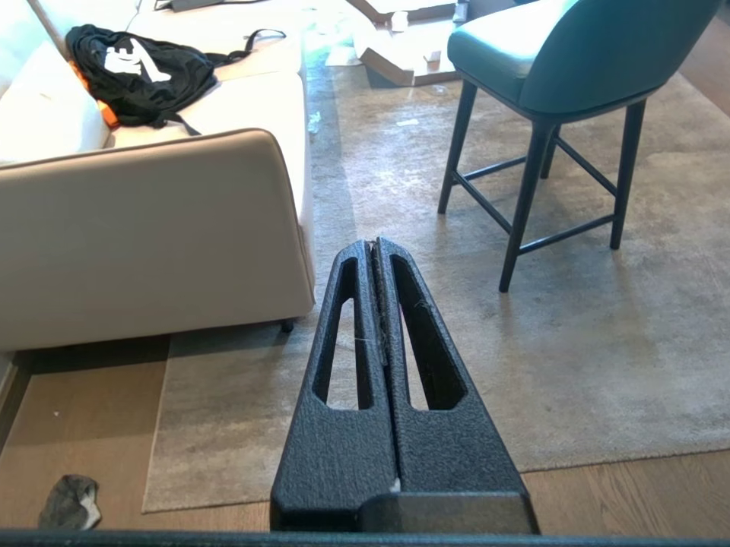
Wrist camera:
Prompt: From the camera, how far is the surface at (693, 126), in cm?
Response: 185.6 centimetres from the camera.

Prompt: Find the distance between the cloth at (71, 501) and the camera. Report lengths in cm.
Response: Roughly 106.5 centimetres.

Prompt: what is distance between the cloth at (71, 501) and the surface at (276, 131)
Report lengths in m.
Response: It's about 1.020 metres.

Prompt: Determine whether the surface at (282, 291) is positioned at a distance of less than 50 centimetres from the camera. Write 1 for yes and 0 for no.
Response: 0

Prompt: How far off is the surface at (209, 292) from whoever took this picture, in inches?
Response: 43.7 inches, roughly.

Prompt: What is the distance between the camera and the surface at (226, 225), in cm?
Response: That's 96.1 centimetres.

